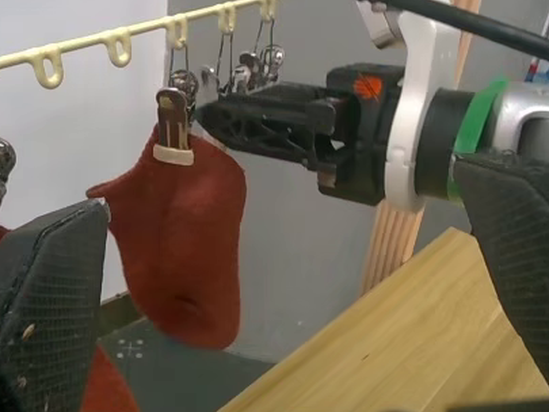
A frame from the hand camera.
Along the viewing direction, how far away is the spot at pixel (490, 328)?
Around 55.1 centimetres.
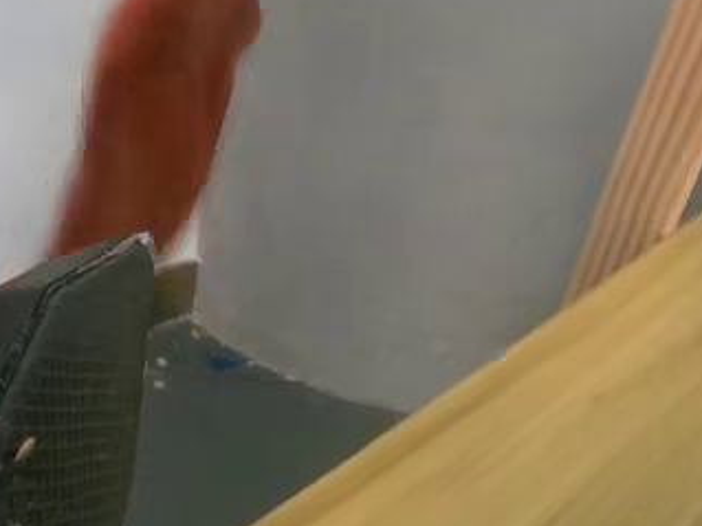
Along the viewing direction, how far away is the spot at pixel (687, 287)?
Around 51.6 centimetres.
